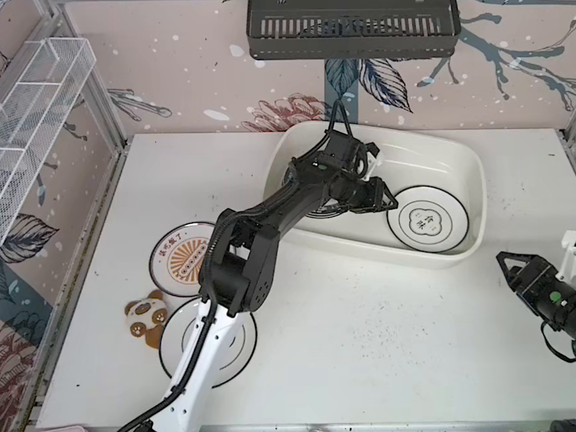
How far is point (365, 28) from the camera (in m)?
1.076
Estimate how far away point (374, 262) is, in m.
0.974
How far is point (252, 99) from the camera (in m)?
1.196
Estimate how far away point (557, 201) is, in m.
1.098
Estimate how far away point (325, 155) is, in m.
0.902
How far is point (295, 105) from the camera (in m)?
1.216
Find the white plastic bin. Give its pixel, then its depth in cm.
(405, 153), 114.8 cm
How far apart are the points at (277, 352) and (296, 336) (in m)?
0.045
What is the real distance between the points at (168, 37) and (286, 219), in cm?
58.6
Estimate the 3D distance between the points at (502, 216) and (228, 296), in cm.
68.0
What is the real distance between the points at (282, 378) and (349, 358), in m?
0.127
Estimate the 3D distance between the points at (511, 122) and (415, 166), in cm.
30.4
